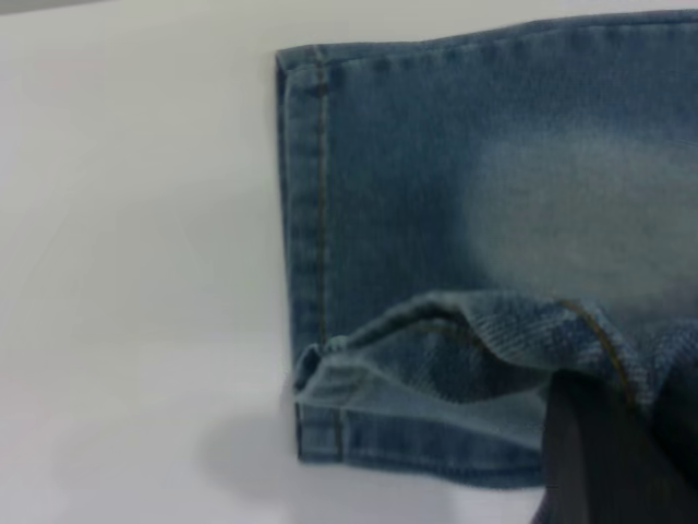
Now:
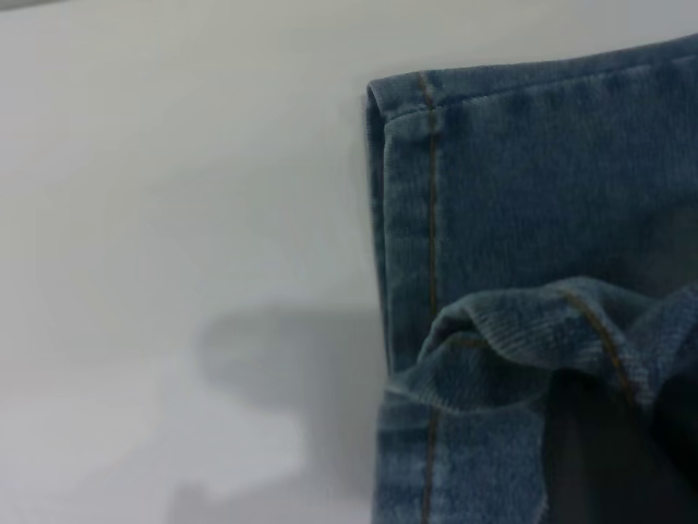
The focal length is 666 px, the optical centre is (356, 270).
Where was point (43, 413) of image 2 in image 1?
[15, 303]
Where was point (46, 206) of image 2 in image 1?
[25, 161]
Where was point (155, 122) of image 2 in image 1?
[110, 104]
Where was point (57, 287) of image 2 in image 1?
[30, 216]
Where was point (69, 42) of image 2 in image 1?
[49, 48]
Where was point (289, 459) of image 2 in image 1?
[200, 339]
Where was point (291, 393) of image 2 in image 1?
[204, 293]
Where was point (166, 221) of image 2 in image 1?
[115, 172]
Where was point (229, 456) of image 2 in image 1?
[154, 336]
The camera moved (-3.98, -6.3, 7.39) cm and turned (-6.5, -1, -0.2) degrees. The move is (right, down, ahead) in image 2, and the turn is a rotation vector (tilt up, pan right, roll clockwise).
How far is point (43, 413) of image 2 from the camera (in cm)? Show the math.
In image 1: (15, 303)
Lens distortion: small
With the camera's turn undone = (15, 303) rotated by (6.5, 1, 0.2) degrees = (29, 226)
Shift in y = 226 - 413 = -187 px
Pixels from centre = 226 - 270 = -44 px
Depth = (focal length * move down - pixels from centre * move ahead) / shift = (666 * (-6.3) - (-44) * 7.39) / (-187) = (-4195.8 - (-325.16)) / (-187) = -3870.64 / (-187) = 20.7 cm
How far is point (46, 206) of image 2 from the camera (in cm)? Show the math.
In image 1: (25, 161)
Lens distortion: small
With the camera's turn undone = (25, 161) rotated by (6.5, 1, 0.2) degrees = (32, 82)
Shift in y = 82 - 206 = -124 px
Pixels from centre = 82 - 270 = -188 px
Depth = (focal length * move down - pixels from centre * move ahead) / shift = (666 * (-6.3) - (-188) * 7.39) / (-124) = (-4195.8 - (-1389.32)) / (-124) = -2806.48 / (-124) = 22.6 cm
